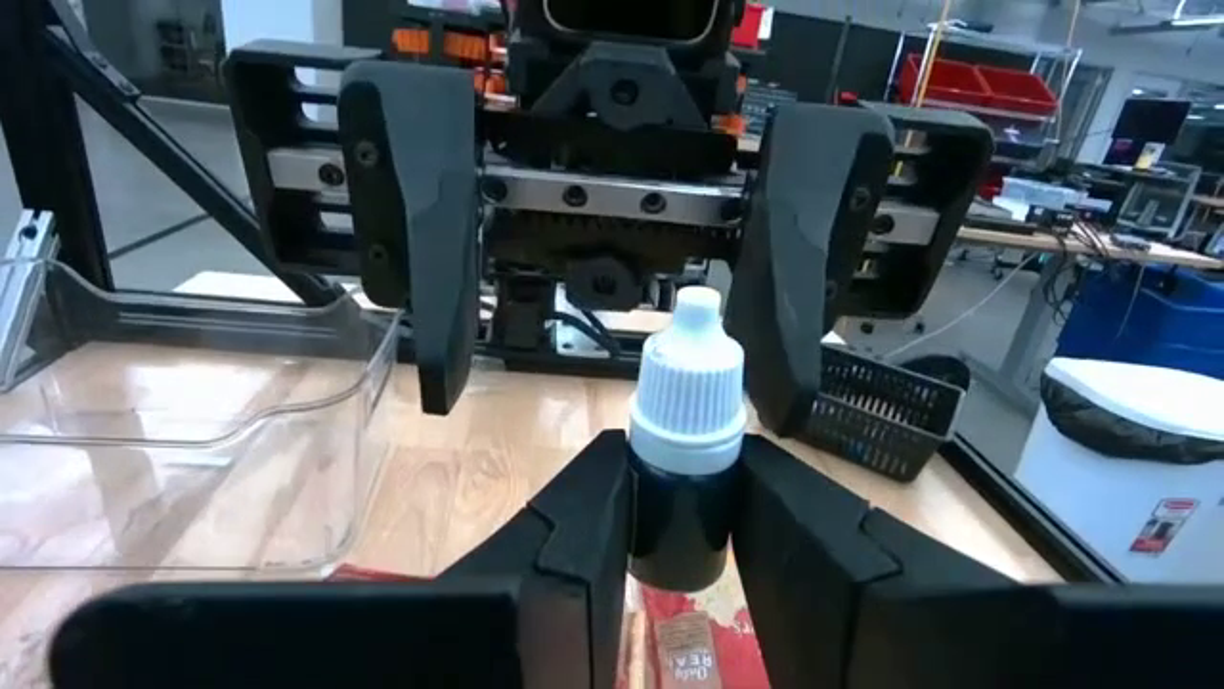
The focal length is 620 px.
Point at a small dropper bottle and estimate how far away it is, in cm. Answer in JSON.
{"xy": [685, 410], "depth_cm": 9.2}
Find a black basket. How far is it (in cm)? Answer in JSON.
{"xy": [882, 420], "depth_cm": 46.5}
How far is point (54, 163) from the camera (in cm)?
45.7
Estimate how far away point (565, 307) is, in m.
0.630
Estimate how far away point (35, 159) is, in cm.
45.3
